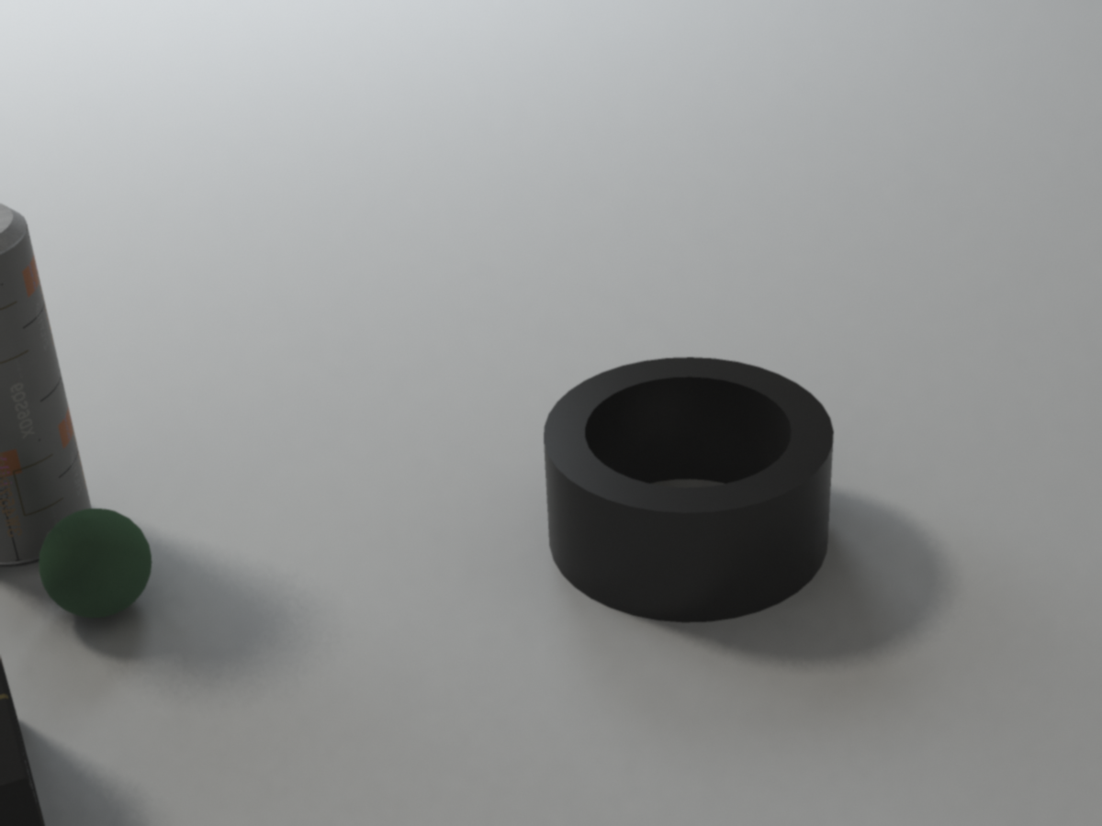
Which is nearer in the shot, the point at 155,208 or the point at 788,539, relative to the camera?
the point at 788,539

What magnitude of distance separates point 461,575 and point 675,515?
0.317 ft

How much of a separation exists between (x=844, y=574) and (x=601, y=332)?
208 millimetres

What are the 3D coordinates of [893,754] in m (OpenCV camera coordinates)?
(0.110, 0.110, 0.546)

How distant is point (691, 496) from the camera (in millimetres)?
590

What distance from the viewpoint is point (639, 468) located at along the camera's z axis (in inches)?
26.64

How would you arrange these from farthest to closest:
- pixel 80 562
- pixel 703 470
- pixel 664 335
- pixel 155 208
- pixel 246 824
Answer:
pixel 155 208 → pixel 664 335 → pixel 703 470 → pixel 80 562 → pixel 246 824

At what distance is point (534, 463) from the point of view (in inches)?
27.51

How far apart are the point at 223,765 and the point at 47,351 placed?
0.173m

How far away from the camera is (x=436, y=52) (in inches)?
44.13

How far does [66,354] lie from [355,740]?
31.4 cm

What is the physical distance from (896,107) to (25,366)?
0.580 meters

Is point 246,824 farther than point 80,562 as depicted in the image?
No

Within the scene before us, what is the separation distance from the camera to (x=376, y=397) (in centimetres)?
74.9

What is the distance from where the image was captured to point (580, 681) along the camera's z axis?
1.911ft

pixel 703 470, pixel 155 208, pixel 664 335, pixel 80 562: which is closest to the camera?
pixel 80 562

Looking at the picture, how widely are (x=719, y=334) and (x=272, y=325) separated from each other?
8.36 inches

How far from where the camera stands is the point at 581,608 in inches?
24.27

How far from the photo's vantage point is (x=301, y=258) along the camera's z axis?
34.25 inches

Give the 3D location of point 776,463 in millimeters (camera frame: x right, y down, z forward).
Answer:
(80, 18, 605)

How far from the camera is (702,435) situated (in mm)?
672

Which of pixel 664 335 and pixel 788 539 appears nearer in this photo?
pixel 788 539

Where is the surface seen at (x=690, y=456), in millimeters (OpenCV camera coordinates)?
(56, 17, 678)
